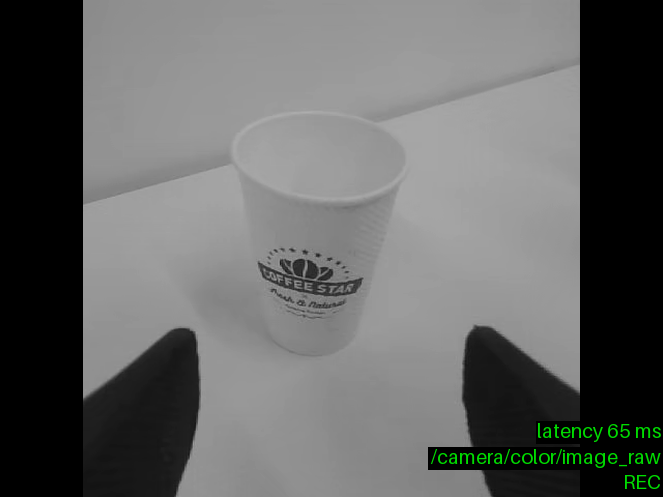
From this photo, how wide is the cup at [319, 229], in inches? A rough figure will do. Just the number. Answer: 3
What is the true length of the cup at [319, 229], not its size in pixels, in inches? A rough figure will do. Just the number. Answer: 5
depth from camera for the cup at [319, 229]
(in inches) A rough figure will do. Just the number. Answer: 9
